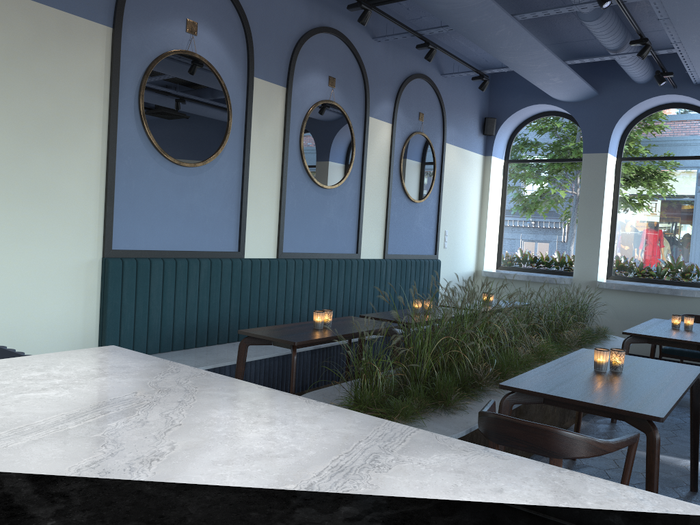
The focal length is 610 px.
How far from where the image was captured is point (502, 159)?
923 centimetres

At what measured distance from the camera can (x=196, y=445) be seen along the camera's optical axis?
2.85ft

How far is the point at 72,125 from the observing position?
12.7 feet

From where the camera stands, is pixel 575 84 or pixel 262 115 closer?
pixel 262 115

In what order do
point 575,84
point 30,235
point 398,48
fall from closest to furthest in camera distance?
point 30,235, point 398,48, point 575,84

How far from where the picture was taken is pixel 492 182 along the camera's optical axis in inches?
354

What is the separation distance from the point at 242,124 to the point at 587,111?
518cm

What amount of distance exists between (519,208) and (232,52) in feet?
18.4

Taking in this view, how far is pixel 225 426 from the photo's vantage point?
3.14ft

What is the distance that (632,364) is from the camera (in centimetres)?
357

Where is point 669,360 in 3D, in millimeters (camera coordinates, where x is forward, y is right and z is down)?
(7526, 3967, 1218)

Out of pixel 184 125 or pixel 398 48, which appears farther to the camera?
pixel 398 48

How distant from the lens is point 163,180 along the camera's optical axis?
14.6ft

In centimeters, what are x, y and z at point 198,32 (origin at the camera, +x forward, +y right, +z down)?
(460, -115, -175)

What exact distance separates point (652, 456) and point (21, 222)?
3.58 metres

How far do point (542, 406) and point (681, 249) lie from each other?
16.3 ft

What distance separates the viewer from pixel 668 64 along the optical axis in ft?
24.7

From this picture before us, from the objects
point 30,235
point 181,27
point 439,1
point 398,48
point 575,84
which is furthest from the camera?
point 575,84

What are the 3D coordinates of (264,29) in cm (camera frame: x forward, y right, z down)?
(516, -72, -198)

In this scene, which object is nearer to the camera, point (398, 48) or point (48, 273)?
point (48, 273)

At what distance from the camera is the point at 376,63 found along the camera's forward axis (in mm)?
6526

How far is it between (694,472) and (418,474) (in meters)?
3.57

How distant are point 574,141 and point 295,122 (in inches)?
192
